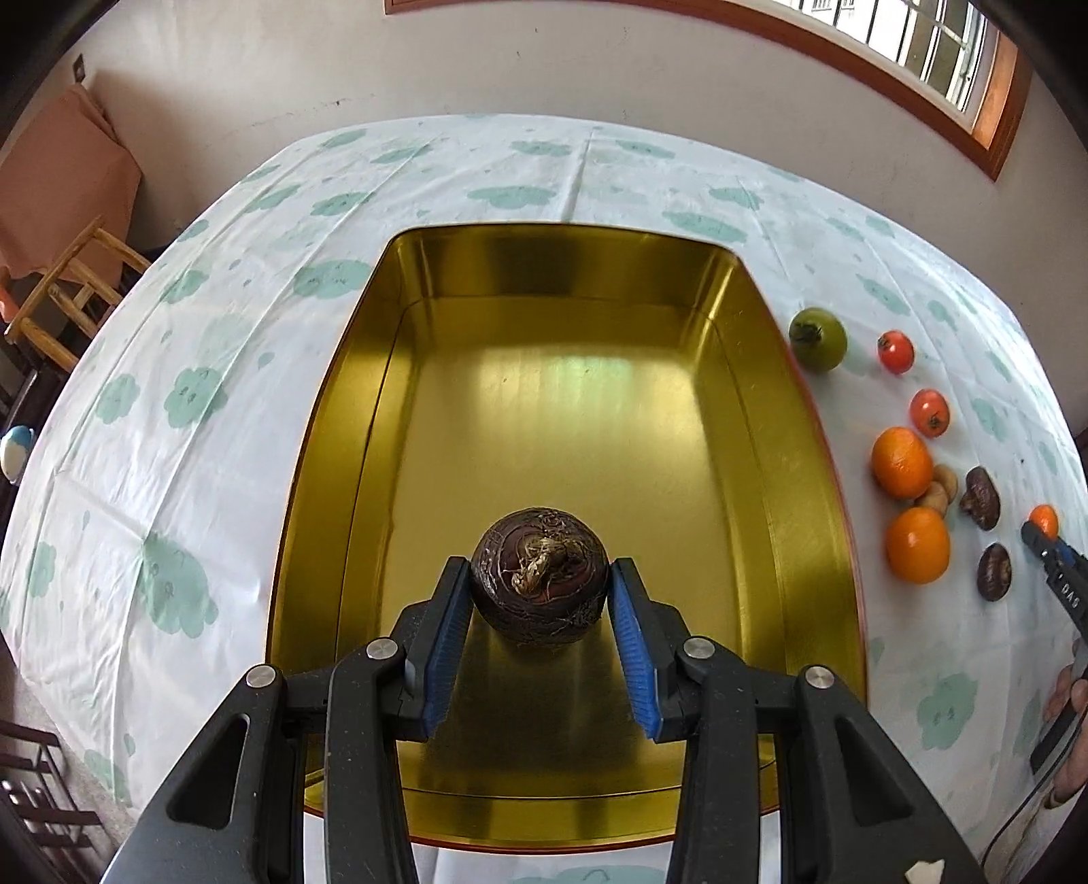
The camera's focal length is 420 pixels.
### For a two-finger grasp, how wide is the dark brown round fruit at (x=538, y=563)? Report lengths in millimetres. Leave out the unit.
37

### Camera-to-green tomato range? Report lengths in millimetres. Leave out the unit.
186

